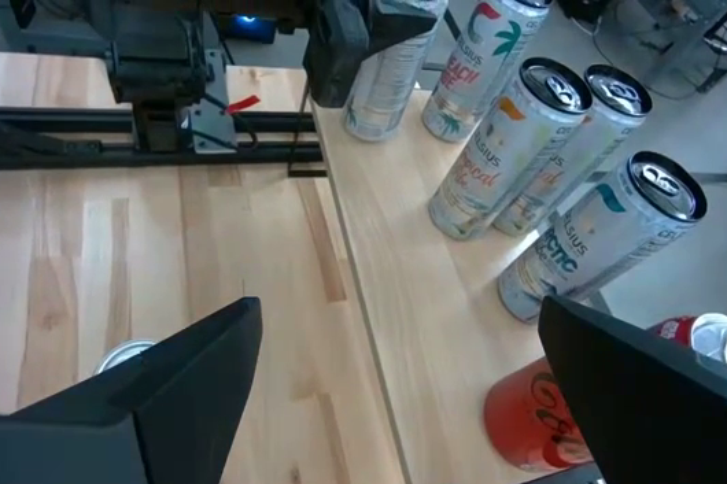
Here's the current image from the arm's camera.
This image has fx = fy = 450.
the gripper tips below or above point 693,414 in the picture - Above
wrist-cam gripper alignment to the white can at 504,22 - Right 98 millimetres, then up 96 millimetres
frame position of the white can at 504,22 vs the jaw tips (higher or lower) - Higher
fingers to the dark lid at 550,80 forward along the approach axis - 217 millimetres
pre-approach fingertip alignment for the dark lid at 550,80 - Right 109 millimetres, then up 53 millimetres
